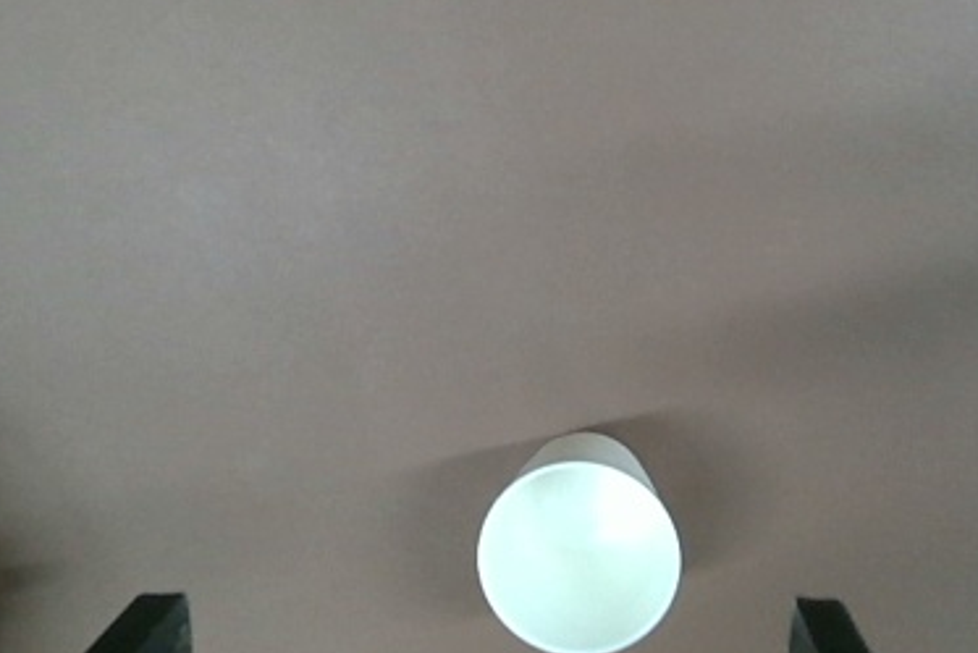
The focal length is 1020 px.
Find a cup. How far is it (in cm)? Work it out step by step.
Position in the image: (583, 604)
Edge pixels: (508, 626), (651, 483)
Apparent size = √((651 - 508)² + (626 - 483)²) = 202 px
Physical size ≈ 7.7 cm
Distance = focal length × physical size / apparent size = 1020 × 7.7 / 202 = 38.9 cm
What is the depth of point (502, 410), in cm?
46.5
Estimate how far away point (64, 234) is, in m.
0.460
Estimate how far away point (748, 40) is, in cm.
44.5
